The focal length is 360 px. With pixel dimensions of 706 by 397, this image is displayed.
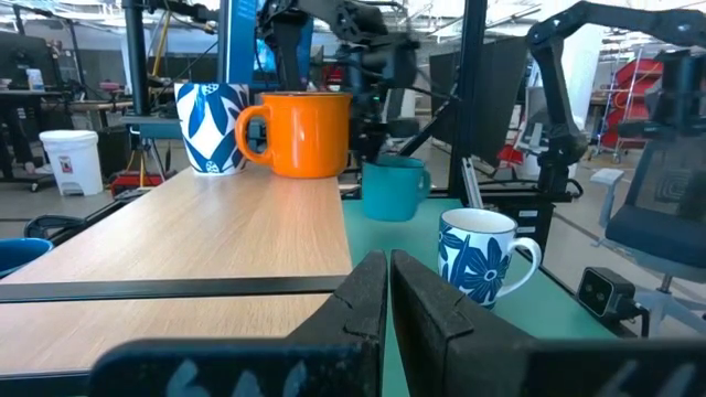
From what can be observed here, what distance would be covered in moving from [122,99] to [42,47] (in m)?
0.87

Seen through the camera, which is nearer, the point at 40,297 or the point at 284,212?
the point at 40,297

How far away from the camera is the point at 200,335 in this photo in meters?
0.15

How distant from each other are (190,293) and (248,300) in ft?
0.11

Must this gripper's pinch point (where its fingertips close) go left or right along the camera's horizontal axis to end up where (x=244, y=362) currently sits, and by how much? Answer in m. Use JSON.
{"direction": "left", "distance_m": 0.021}

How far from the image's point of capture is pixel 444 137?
0.78 metres

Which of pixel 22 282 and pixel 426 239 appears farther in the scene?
pixel 426 239

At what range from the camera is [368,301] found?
0.232 feet

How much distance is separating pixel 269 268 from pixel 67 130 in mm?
4600

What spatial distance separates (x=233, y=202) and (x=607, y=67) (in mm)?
5192

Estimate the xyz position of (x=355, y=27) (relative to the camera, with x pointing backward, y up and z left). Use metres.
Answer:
(-0.529, 0.260, 0.000)

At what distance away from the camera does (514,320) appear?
0.41 m

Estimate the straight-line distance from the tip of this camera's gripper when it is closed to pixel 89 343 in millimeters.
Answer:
132

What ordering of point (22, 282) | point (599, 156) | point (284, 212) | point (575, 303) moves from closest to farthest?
point (22, 282) < point (284, 212) < point (575, 303) < point (599, 156)

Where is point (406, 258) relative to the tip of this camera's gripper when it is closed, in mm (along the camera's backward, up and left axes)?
(13, 4, -4)

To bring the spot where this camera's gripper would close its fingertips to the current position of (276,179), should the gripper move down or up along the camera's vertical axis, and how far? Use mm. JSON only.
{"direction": "up", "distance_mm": 45}

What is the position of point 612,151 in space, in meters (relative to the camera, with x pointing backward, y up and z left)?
(-4.210, 0.599, -3.057)

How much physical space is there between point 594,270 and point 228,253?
0.41 metres

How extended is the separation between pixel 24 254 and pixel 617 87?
5.27 metres

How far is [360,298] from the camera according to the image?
72 mm

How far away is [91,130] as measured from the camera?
369.6 centimetres

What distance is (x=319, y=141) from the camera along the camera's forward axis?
40.7 cm

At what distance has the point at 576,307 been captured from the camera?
1.408 ft

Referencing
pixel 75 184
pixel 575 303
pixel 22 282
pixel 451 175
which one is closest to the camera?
pixel 22 282

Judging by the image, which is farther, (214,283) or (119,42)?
(119,42)

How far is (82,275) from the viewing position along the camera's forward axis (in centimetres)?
20.1

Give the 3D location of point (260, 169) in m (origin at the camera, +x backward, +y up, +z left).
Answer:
(-0.457, 0.042, 0.122)
